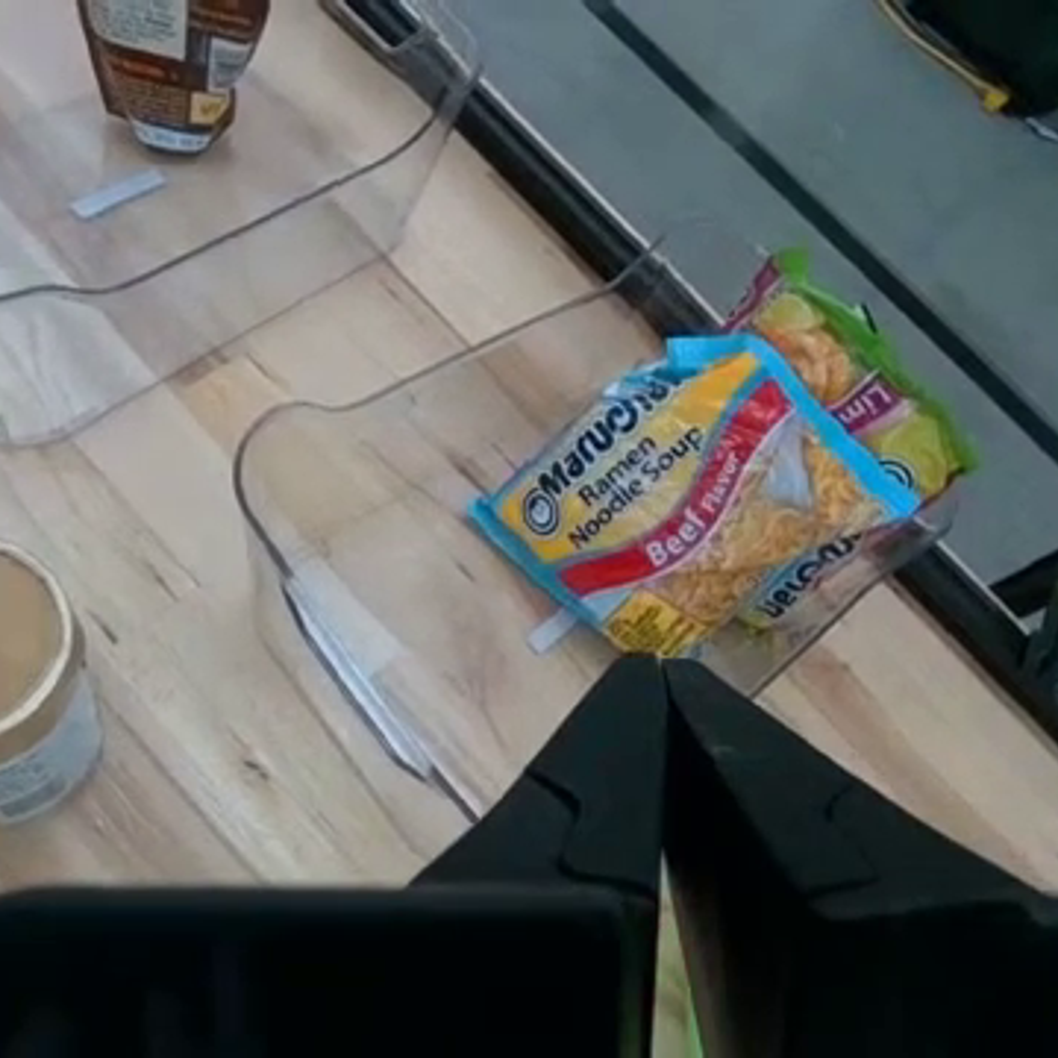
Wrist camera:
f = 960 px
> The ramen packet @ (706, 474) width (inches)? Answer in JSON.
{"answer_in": 5.0}
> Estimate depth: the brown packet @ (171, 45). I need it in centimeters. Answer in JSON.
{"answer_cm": 41.4}
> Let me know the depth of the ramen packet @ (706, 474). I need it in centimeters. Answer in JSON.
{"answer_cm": 36.7}
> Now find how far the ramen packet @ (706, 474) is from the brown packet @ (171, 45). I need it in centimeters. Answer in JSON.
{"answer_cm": 30.0}
